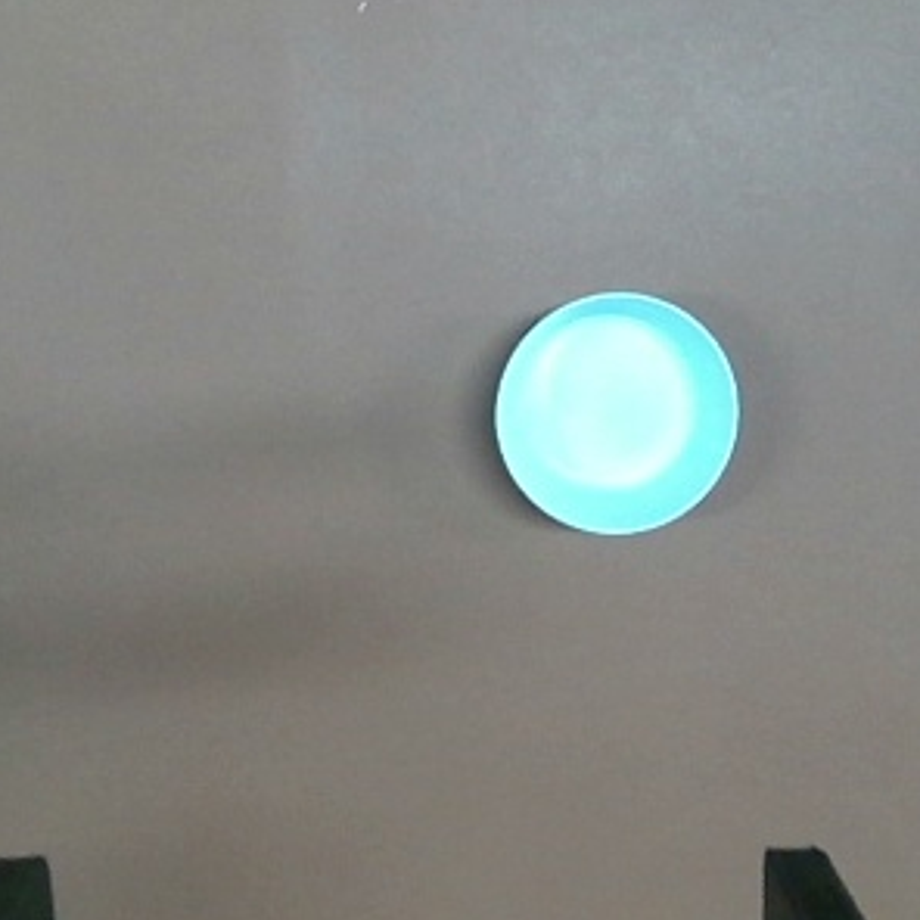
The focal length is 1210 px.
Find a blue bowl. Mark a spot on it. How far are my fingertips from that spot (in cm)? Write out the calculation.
Where the fingertips would meet: pixel (410, 871), depth ≈ 16.4 cm
Blue bowl: pixel (616, 399), depth ≈ 61.8 cm
Forward = object depth − fingertip depth = 61.8 − 16.4 = 45.4 cm
Right of the fingertips ≈ 7.6 cm
Down from the fingertips ≈ -7.7 cm
Distance = √(forward² + right² + down²) = √(45.4² + 7.6² + (-7.7)²) = 46.7 cm
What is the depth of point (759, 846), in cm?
67.5
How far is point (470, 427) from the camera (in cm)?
63.4
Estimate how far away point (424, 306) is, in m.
0.623
